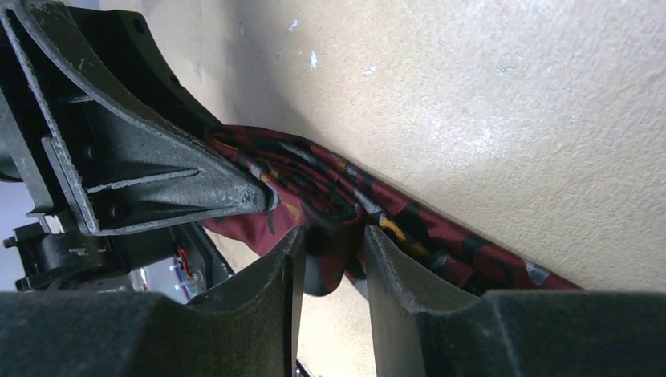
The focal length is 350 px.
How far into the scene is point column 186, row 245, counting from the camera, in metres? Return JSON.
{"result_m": 0.414}
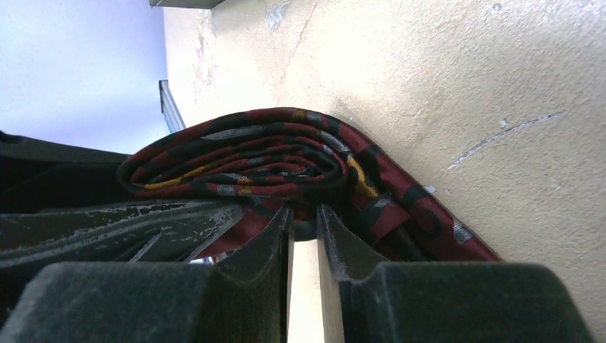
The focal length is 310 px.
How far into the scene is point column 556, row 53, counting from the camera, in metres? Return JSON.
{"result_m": 0.076}
